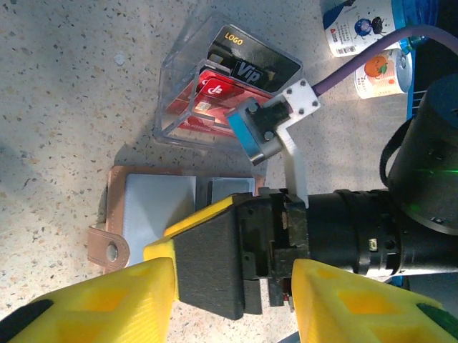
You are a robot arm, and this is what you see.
In the pointing direction, the distance still to close between the jaws and the dark silvery credit card at column 253, row 62 is 16.8 centimeters.
The sideways correction needed to align the end effector with the dark silvery credit card at column 253, row 62 is 1.5 centimeters to the right.
Judging by the wrist camera, the tool tip reaches alignment with the dark silvery credit card at column 253, row 62 by moving up.
